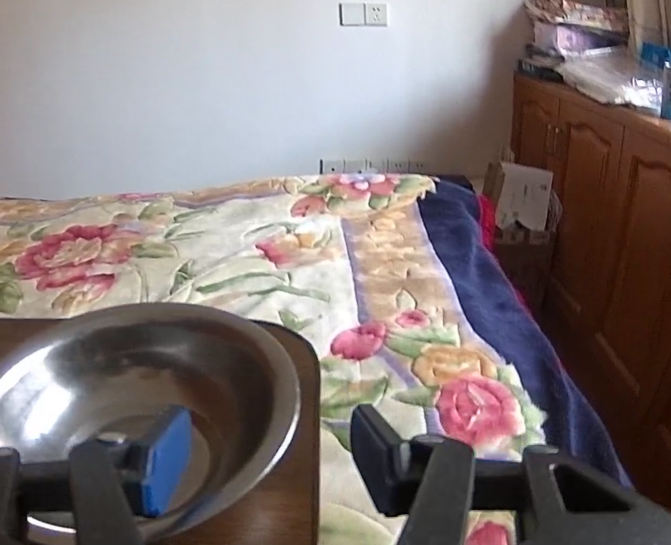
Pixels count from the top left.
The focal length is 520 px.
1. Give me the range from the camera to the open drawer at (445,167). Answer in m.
Not found.
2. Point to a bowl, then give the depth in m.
(102,388), 0.19 m
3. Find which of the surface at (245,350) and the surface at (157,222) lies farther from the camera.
surface at (157,222)
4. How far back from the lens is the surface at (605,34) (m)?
1.49
